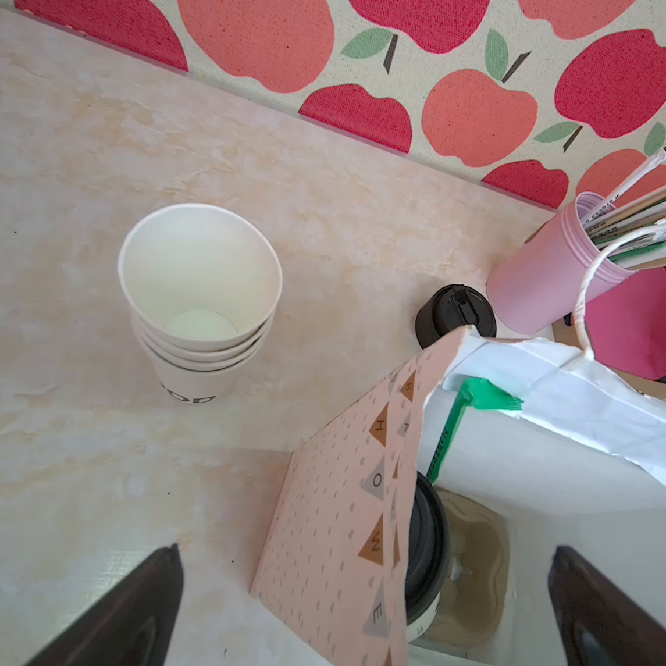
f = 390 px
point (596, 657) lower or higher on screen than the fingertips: lower
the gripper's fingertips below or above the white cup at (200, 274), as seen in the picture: below
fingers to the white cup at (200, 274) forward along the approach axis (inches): 8.3
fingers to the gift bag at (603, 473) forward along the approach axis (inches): 4.7
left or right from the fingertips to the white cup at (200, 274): left
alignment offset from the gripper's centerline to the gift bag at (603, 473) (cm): 14.8 right / 8.9 down
